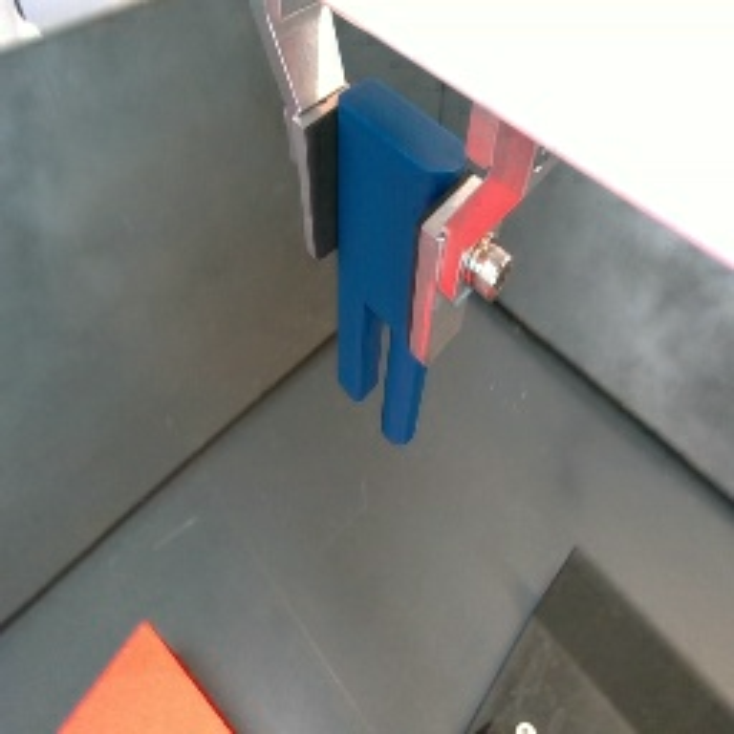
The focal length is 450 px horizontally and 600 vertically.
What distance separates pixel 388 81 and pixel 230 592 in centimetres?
32.5

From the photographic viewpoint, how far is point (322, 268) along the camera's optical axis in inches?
13.98

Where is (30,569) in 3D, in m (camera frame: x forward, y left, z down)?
(0.258, 0.191, 0.089)

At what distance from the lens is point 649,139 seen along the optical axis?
0.06 metres

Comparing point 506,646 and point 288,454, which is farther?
point 288,454

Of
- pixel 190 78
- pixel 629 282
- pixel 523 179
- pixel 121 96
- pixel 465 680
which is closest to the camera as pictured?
pixel 523 179

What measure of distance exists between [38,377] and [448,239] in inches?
10.26

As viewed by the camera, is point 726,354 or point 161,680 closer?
point 161,680

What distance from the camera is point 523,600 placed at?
0.901 feet

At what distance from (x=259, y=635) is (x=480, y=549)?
5.63 inches

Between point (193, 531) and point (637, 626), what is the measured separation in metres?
0.26

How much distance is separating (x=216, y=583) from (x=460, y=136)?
0.34m

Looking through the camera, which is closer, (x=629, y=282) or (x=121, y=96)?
(x=121, y=96)

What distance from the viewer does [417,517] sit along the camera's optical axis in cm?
29.8

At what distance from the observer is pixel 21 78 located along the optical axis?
25.1cm

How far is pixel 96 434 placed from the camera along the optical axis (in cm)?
27.4

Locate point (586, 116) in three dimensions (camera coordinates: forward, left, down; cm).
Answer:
(6.6, -3.4, -2.8)

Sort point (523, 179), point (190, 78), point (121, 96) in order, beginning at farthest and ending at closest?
point (190, 78) → point (121, 96) → point (523, 179)

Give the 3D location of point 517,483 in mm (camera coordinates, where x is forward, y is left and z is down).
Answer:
(313, -111, 61)

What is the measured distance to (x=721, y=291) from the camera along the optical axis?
309mm

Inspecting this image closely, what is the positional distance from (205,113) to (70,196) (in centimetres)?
9.5

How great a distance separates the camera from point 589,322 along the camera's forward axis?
13.70 inches

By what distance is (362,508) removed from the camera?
0.30 m
